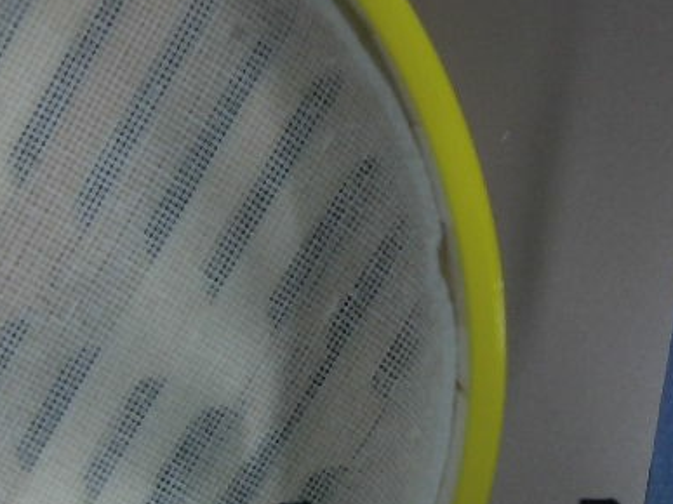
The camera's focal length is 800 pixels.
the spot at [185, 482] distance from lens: 0.17m
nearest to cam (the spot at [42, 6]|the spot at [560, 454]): the spot at [42, 6]
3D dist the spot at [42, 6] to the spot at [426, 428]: 0.11m
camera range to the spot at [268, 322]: 0.17m
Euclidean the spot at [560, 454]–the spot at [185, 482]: 0.09m
